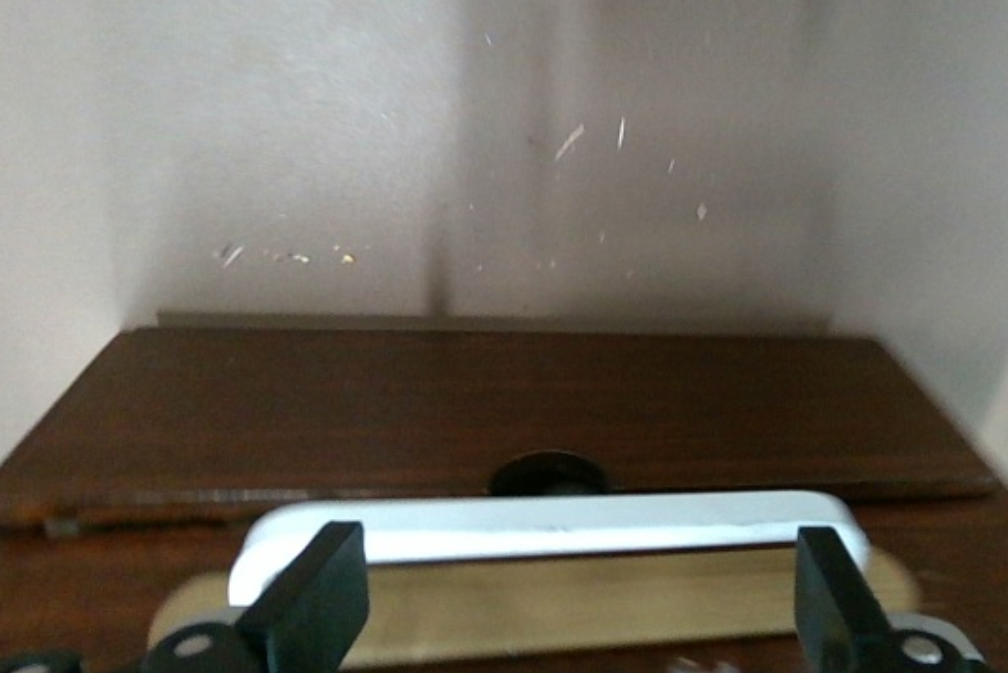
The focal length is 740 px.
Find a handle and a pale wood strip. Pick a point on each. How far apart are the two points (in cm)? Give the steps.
Handle: at (563, 522), depth ~ 18.6 cm
Pale wood strip: at (563, 611), depth ~ 19.6 cm
Difference across the image ~ 2.7 cm
Depth difference = 19.6 - 18.6 = 1.0 cm
Total distance = sqrt(difference across the image**2 + depth difference**2) = sqrt(2.7**2 + 1.0**2) = 2.9 cm
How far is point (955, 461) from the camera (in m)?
0.265
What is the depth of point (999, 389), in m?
0.397
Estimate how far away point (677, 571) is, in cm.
20.6
